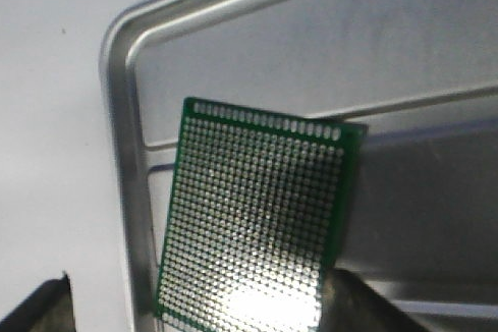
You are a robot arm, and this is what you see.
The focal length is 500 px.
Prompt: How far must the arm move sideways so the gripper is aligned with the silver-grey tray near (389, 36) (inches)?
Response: 1.9 inches to the right or so.

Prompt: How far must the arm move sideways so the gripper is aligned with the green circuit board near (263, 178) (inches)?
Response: 0.8 inches to the right or so.

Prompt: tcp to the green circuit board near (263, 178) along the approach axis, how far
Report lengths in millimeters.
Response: 44 millimeters in the pointing direction.

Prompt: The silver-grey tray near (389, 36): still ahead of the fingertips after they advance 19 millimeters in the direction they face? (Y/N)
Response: Y.

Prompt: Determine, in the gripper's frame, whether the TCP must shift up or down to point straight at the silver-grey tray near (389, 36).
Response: It's up.

